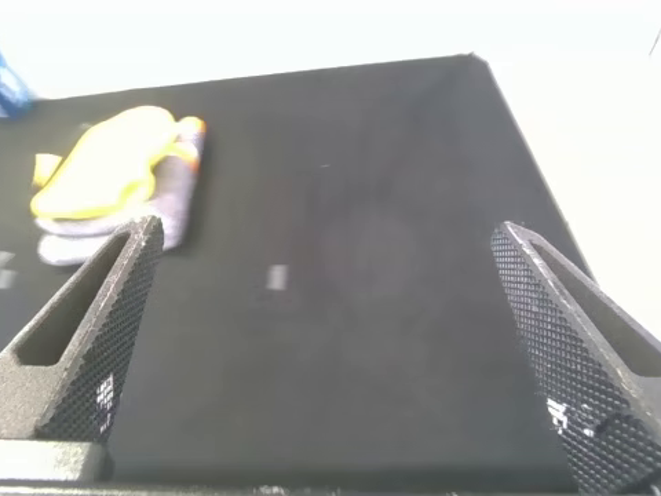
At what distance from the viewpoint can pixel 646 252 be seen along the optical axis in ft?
1.41

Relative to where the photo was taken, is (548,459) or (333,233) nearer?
(548,459)

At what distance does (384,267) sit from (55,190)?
349 millimetres

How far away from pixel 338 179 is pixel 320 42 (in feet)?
0.95

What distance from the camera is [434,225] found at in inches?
18.68

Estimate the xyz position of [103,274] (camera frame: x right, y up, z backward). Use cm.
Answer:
(-5.3, -0.6, -10.0)

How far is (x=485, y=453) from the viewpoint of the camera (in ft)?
1.06

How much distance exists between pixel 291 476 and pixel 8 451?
29.2 cm

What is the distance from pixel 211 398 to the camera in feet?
1.18

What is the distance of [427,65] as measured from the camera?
69.8 centimetres

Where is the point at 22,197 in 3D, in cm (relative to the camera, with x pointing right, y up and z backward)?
(-41.5, 6.8, -56.5)

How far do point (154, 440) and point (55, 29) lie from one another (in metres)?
0.67

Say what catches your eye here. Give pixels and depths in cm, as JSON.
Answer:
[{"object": "yellow towel", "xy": [106, 164], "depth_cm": 46.1}]

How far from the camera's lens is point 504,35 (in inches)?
27.33

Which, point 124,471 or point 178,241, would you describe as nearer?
point 124,471

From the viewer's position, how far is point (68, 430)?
7.3cm

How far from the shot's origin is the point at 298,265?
450mm

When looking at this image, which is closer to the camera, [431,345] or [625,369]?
[625,369]
